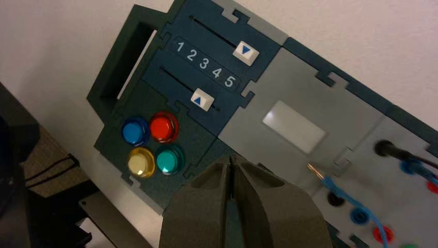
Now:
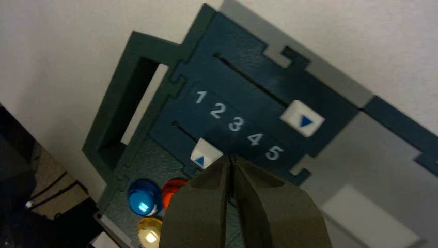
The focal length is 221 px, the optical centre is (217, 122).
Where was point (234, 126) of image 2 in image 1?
[203, 65]
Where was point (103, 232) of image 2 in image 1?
[86, 218]
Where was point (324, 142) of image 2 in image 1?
[261, 70]
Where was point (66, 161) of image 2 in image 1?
[61, 136]
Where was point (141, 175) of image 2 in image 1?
[133, 112]
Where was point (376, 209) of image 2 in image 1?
[298, 115]
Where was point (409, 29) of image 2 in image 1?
[325, 16]
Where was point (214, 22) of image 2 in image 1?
out of view
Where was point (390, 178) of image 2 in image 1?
[303, 91]
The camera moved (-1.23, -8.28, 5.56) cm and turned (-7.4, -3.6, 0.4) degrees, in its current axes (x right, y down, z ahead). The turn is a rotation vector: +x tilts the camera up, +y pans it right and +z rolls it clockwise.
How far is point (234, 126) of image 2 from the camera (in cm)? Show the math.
Match in image 1: (203, 65)
Lens distortion: small
With the camera's turn undone = (203, 65) rotated by (7.4, 3.6, -0.4) degrees = (216, 34)
Shift in y = 34 - 126 = -92 px
Pixels from centre = 34 - 122 = -88 px
Depth = (focal length * move down - pixels from centre * move ahead) / shift = (221 * (-8.28) - (-88) * 5.56) / (-92) = (-1829.88 - (-489.28)) / (-92) = -1340.6 / (-92) = 14.6 cm
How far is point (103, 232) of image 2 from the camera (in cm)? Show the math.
Match in image 1: (86, 218)
Lens distortion: small
With the camera's turn undone = (86, 218) rotated by (7.4, 3.6, -0.4) degrees = (110, 184)
Shift in y = 184 - 232 = -48 px
Pixels from centre = 184 - 122 = 62 px
Depth = (focal length * move down - pixels from centre * move ahead) / shift = (221 * (-8.28) - 62 * 5.56) / (-48) = (-1829.88 - 344.72) / (-48) = -2174.6 / (-48) = 45.3 cm
